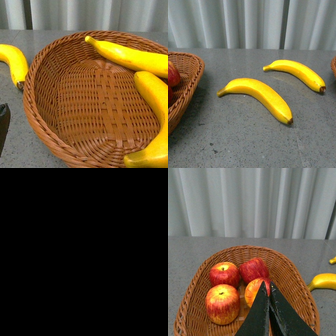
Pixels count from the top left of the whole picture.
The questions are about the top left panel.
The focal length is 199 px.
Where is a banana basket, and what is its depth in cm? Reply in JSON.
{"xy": [92, 91], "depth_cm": 34.7}
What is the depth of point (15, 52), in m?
0.410
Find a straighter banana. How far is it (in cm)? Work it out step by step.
Position in the image: (135, 59)
Edges: (133, 70), (138, 49)
Size in pixels = √((138 - 133)² + (70 - 49)²) = 22 px
Real size ≈ 4.0 cm
Depth = focal length · real size / size in pixels = 199 · 4.0 / 22 = 36.2 cm
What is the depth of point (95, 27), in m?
0.678
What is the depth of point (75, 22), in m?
0.652
